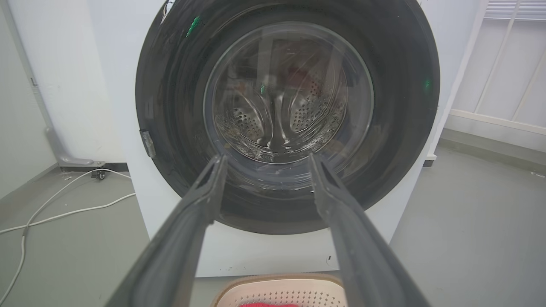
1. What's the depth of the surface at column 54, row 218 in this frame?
Approximately 76.5 cm.
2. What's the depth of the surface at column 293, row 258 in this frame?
Approximately 54.8 cm.
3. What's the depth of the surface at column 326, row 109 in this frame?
Approximately 42.2 cm.
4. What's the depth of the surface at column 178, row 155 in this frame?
Approximately 36.3 cm.
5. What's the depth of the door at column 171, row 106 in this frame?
Approximately 33.0 cm.
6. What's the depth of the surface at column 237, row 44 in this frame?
Approximately 32.2 cm.
